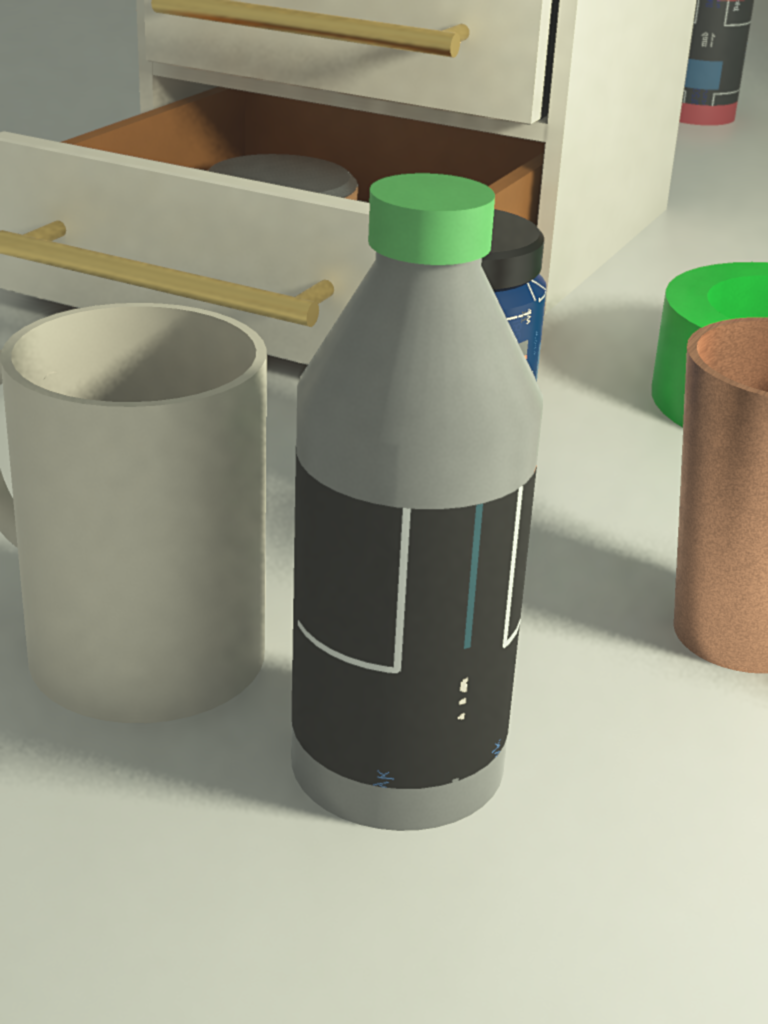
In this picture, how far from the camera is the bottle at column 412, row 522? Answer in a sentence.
From where the picture was taken, the bottle at column 412, row 522 is about 357 millimetres away.
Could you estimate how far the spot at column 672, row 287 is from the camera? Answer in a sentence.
The estimated depth of the spot at column 672, row 287 from the camera is 658 millimetres.
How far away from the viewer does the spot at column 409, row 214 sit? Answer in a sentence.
The spot at column 409, row 214 sits 338 millimetres from the camera.
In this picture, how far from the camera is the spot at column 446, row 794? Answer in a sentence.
In camera coordinates, the spot at column 446, row 794 has a depth of 403 millimetres.
